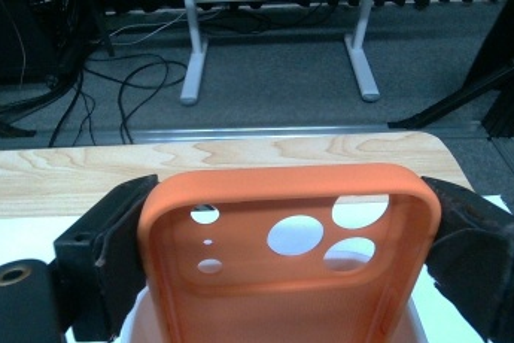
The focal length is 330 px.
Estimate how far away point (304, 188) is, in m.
0.073
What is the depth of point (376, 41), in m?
1.633
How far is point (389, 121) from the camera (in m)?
1.256
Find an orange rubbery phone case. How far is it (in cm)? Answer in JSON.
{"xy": [257, 299], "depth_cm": 9.7}
